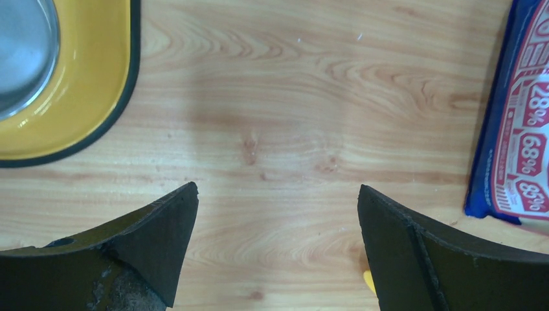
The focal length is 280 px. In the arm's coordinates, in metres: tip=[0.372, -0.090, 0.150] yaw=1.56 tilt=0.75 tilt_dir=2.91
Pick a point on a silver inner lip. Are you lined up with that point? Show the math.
Silver inner lip: at (29, 23)
Spot straight below the gripper: (248, 153)
Gap right in the image ~ -0.166 m
Gap up in the image ~ 0.105 m
Image right, in the arm's axes = (cos(yaw), sin(yaw)) = (cos(1.56), sin(1.56)) = (0.011, 1.000)
Image up, in the arm's axes = (-sin(yaw), cos(yaw)) = (-1.000, 0.011)
Move = gap right * image right + gap up * image up = -0.166 * (0.011, 1.000) + 0.105 * (-1.000, 0.011) = (-0.107, -0.165) m
Target = tip + move = (0.372, -0.090) + (-0.107, -0.165) = (0.265, -0.255) m
Length of the move = sqrt((-0.107)**2 + (-0.165)**2) = 0.197 m
Lined up (within 0.02 m)? 0.197 >= 0.02, so no
